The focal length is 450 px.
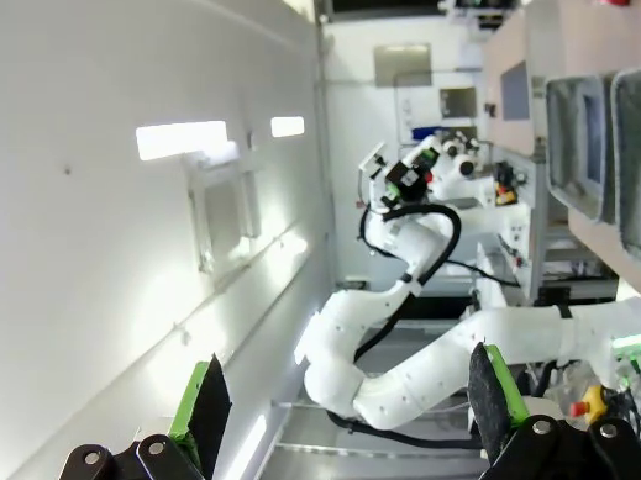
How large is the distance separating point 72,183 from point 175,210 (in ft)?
2.886

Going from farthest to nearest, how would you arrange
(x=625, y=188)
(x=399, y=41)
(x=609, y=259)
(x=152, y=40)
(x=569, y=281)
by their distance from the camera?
(x=399, y=41) > (x=152, y=40) > (x=569, y=281) > (x=609, y=259) > (x=625, y=188)

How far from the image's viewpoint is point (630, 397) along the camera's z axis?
69.1cm

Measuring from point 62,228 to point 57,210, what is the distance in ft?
0.273

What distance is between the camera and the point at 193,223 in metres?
2.814

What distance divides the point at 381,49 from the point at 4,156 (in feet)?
18.365

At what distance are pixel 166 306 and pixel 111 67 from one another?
1347mm

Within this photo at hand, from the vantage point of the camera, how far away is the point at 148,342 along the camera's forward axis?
2282 millimetres

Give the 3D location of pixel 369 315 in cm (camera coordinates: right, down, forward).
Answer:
(10.3, 15.7, 93.5)

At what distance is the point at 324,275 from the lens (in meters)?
6.075

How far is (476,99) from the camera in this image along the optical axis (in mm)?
6004

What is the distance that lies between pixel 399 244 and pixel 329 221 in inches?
210.64

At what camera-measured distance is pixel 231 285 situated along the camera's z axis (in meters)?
3.274

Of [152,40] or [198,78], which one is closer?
[152,40]

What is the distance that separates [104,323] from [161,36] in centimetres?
169.3

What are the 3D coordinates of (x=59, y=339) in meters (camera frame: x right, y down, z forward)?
(-1.094, 0.418, 1.652)

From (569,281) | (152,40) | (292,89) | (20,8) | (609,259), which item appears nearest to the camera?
(609,259)

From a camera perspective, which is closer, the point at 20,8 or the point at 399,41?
the point at 20,8

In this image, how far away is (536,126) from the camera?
155.0cm

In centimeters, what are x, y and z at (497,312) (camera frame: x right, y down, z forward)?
(33.6, 13.8, 81.0)

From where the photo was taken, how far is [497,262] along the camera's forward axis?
2270 mm

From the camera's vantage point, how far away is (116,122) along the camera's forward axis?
2.075 meters

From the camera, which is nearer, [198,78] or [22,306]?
[22,306]
